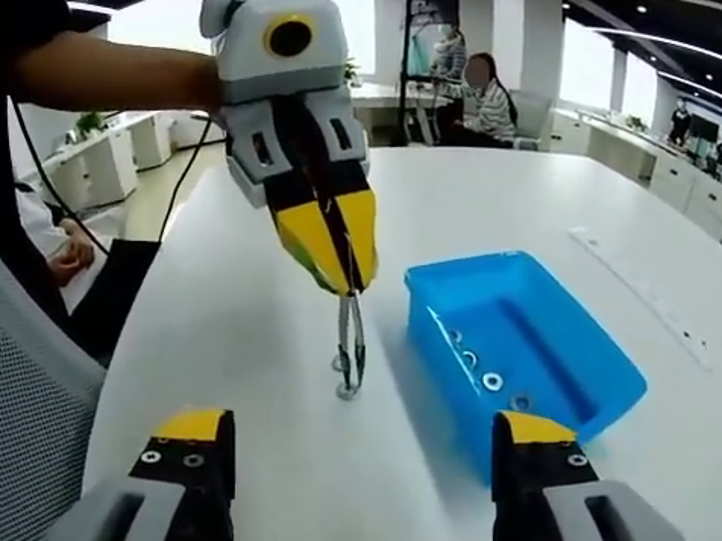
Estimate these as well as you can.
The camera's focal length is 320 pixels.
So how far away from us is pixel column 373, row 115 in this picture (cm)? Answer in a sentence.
The camera's distance to pixel column 373, row 115 comes out to 256.5 cm.

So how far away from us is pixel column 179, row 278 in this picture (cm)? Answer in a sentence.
The camera's distance to pixel column 179, row 278 comes out to 31.8 cm.

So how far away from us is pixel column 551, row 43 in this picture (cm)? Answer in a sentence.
The camera's distance to pixel column 551, row 43 comes out to 277.2 cm.

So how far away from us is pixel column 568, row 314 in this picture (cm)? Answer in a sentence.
The camera's distance to pixel column 568, row 314 comes out to 21.2 cm.

